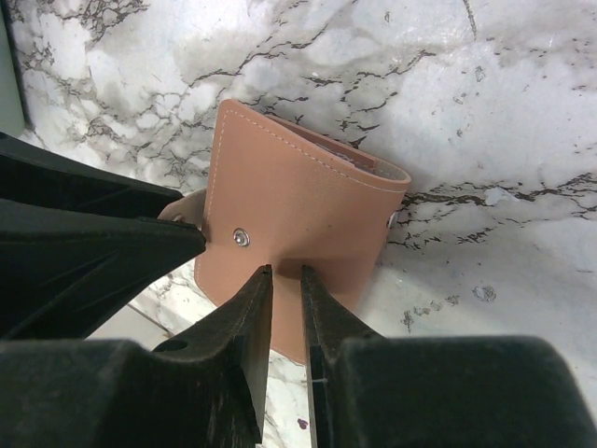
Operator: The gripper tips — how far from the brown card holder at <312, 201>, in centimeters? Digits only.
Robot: 3.5
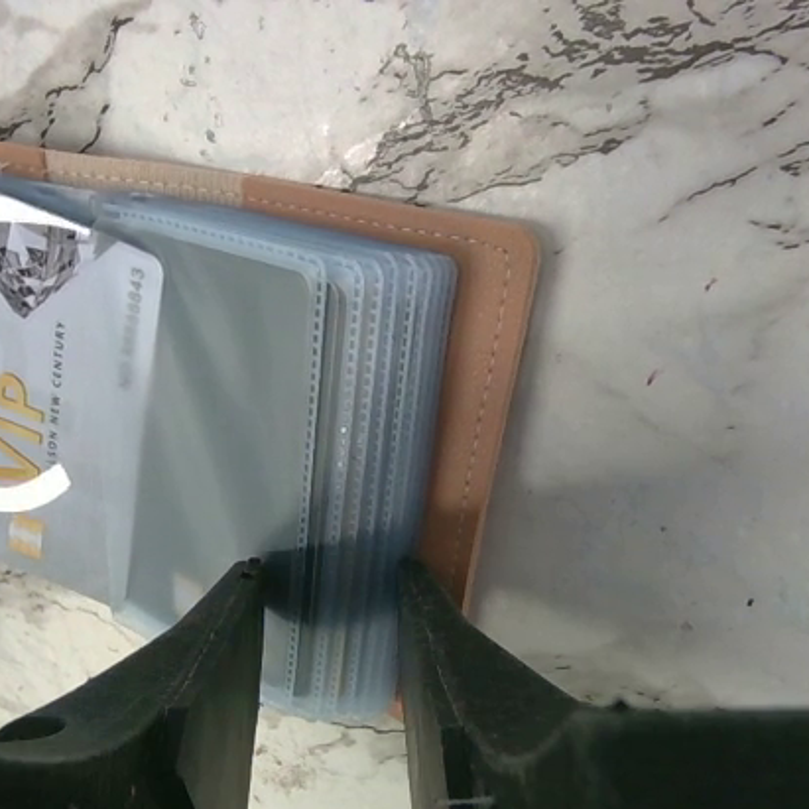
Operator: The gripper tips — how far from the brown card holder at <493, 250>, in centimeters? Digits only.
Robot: 6.7
